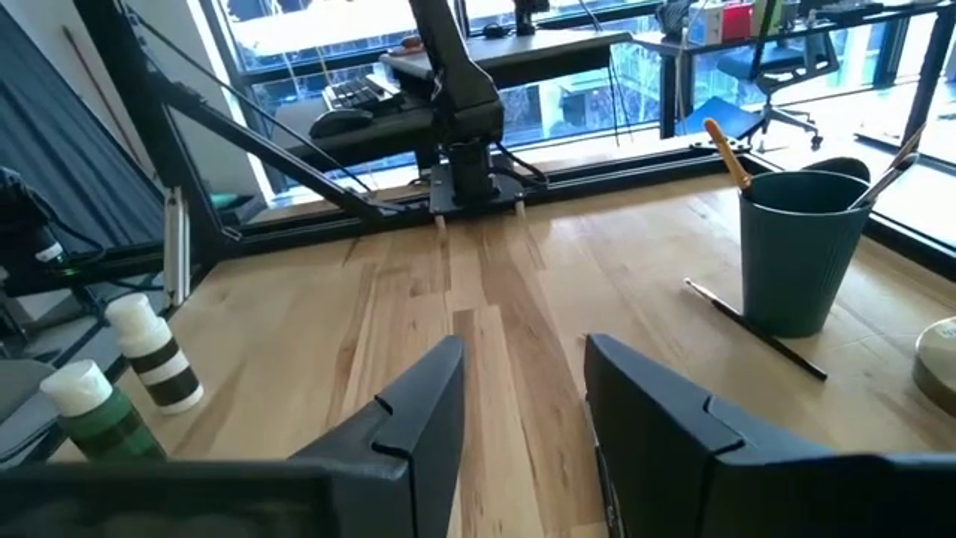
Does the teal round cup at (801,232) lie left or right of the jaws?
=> To center on the teal round cup at (801,232), the arm must translate right.
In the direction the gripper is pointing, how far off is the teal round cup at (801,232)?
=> The approach-axis offset between the TCP and the teal round cup at (801,232) is 20.6 cm.
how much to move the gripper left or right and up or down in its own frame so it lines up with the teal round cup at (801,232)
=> To line the gripper up with the teal round cup at (801,232) in its own frame, it should move 19.4 cm to the right and 3.2 cm down.
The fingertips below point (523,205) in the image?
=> Yes.
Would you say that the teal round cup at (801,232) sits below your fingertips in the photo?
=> No.
